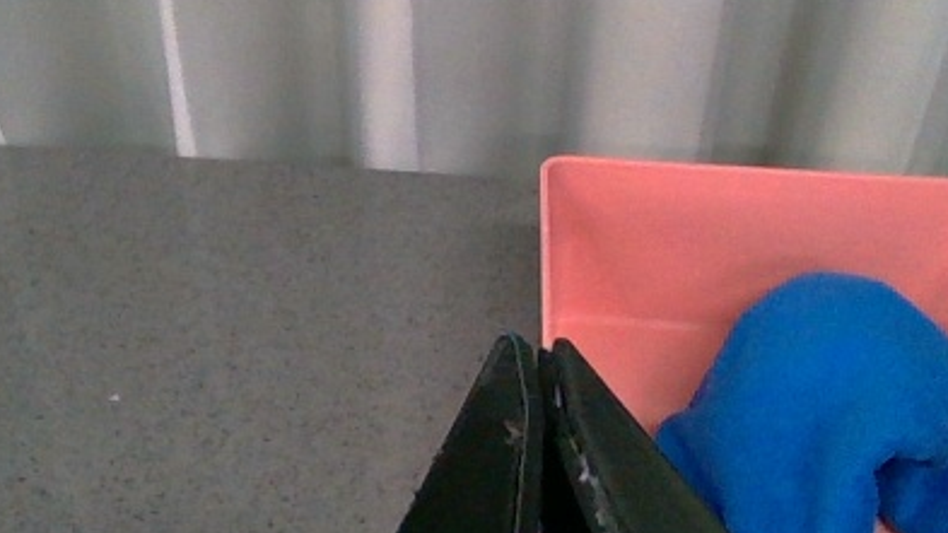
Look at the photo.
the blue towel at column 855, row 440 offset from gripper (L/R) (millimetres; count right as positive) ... 159
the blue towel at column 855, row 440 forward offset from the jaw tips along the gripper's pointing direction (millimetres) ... 195
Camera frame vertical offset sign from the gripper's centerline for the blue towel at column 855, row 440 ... down
